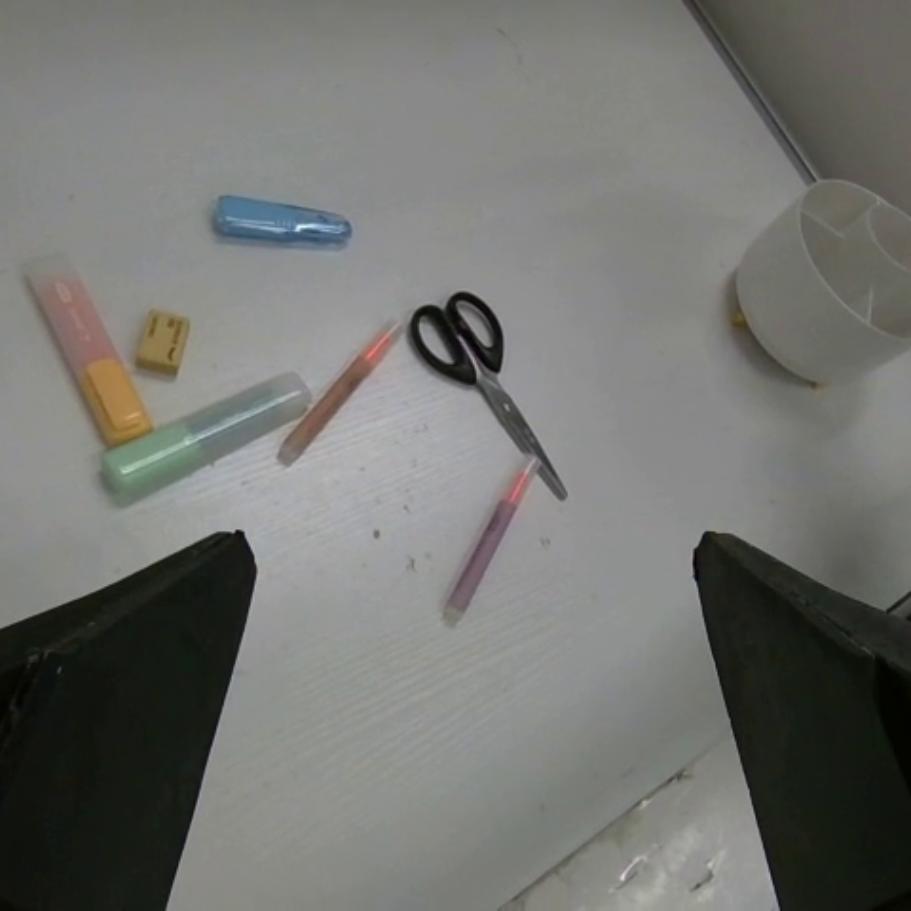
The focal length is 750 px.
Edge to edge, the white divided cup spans 15.7 cm.
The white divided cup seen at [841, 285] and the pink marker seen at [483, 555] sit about 36.3 cm from each other.
